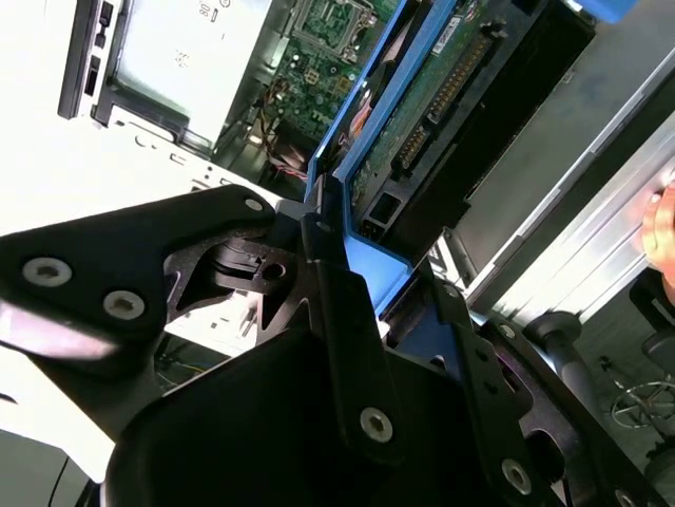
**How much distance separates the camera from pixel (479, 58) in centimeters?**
11.4 centimeters

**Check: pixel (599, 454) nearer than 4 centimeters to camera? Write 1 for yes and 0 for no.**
0

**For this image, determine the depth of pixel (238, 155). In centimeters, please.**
36.6 centimeters

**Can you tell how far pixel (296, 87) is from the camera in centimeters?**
41.3 centimeters

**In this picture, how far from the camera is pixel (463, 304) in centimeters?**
12.7 centimeters

